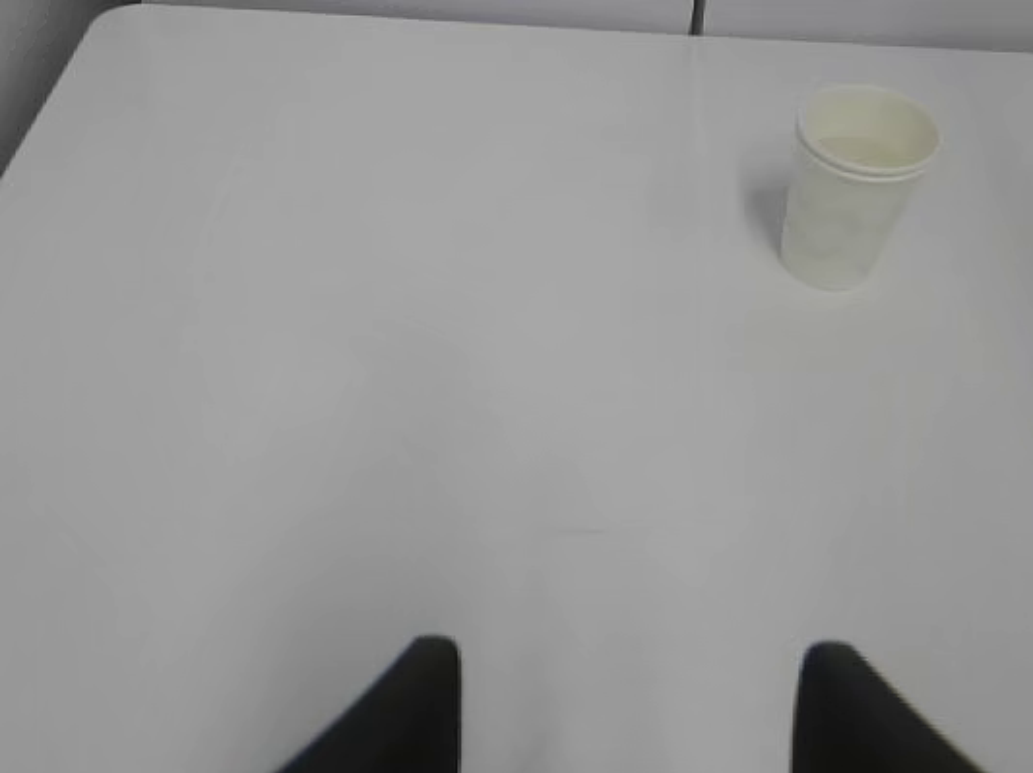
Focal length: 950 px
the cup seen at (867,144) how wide Close to 6.0 cm.
